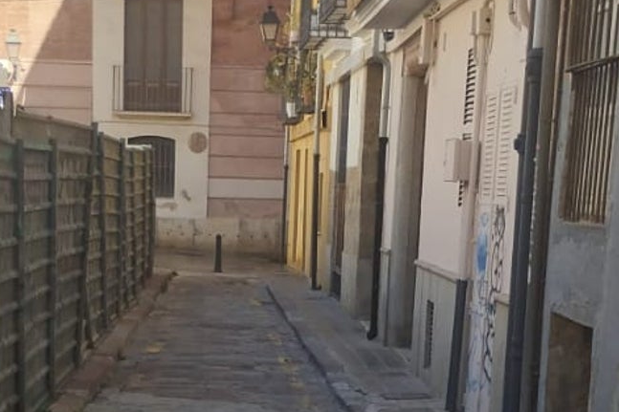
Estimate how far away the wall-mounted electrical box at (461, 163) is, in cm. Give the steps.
Edge pixels: (460, 138), (457, 183)
True span ~ 38.4 cm
Span in the image = sqrt((460 - 457)**2 + (183 - 138)**2) = 45 px
Focal length ~ 1270 px
Distance = focal length * true span / span in the image = 1270 * 38.4 / 45 = 1083.7 cm
